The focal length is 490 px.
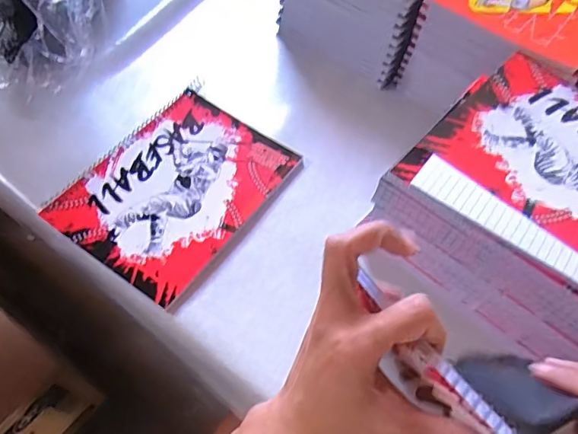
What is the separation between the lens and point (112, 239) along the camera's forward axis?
0.420 m

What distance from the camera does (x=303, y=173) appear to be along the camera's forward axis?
1.562 feet

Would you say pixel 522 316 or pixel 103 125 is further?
pixel 103 125

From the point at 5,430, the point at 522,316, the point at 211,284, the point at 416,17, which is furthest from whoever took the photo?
the point at 5,430

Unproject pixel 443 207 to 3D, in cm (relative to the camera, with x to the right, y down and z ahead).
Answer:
(11.0, -0.7, 34.8)

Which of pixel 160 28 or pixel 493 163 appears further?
pixel 160 28

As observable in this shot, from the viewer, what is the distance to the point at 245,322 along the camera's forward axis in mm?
400

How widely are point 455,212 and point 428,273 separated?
0.073 meters

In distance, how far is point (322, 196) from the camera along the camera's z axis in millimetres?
464

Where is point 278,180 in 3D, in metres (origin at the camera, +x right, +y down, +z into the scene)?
(-0.010, -0.034, 0.467)

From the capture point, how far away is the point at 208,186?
458 millimetres

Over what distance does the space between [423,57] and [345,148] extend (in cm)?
12.3

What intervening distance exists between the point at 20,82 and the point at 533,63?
47.5 cm

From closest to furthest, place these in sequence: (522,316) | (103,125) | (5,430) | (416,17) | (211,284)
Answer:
1. (522,316)
2. (211,284)
3. (416,17)
4. (103,125)
5. (5,430)

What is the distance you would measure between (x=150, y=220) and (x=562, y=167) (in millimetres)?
337

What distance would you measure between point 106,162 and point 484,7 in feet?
1.243

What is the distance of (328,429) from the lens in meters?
0.249

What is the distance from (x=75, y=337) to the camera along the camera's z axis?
110.3 cm

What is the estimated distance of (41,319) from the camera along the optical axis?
1121mm

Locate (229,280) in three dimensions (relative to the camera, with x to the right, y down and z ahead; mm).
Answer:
(-50, 54, 414)

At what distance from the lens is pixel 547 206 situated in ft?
1.139

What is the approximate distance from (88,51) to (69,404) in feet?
2.144

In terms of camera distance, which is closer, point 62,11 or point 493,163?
point 493,163
